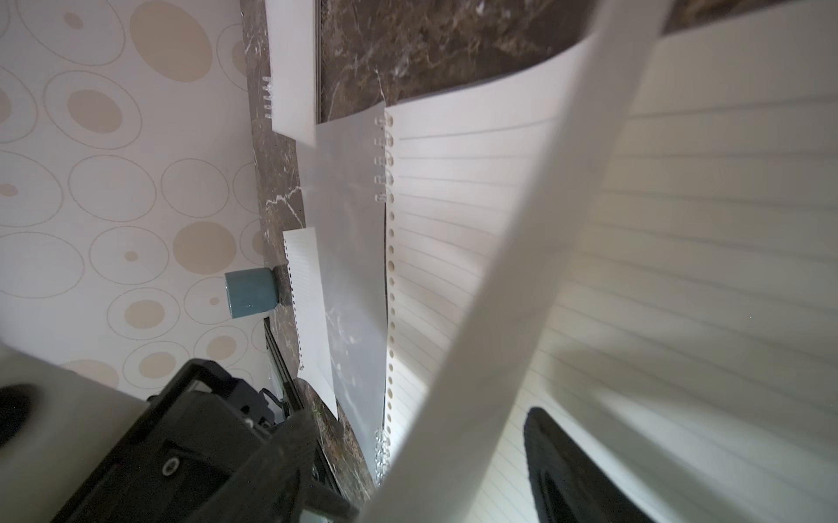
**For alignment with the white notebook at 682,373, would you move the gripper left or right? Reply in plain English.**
To reach the white notebook at 682,373, the hand has to go right.

